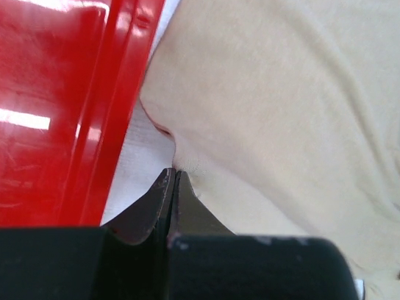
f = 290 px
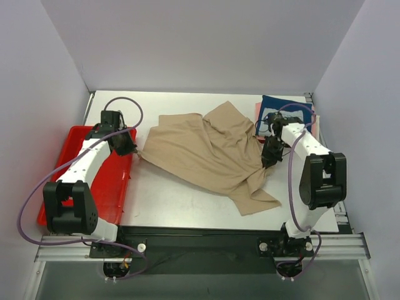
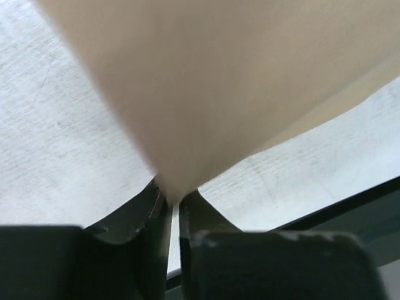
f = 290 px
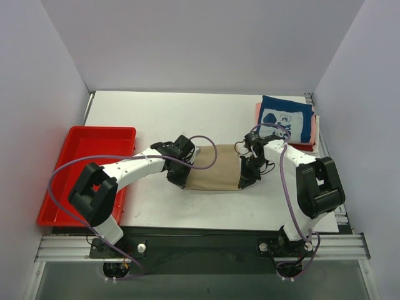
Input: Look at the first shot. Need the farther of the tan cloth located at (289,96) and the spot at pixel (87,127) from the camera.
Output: The tan cloth located at (289,96).
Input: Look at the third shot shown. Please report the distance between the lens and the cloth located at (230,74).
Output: 6.6 inches.
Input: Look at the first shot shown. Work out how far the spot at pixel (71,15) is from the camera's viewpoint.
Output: 7.4 inches.
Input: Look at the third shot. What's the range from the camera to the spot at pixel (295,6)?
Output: 5.8 inches.
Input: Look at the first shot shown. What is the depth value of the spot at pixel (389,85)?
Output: 12.3 inches.
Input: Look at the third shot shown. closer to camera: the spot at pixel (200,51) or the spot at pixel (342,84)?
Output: The spot at pixel (200,51).
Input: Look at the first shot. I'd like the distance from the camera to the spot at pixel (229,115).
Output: 10.1 inches.
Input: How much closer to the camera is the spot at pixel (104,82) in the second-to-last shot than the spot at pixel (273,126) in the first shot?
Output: 5.0 inches.
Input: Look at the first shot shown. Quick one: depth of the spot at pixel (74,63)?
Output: 7.8 inches.
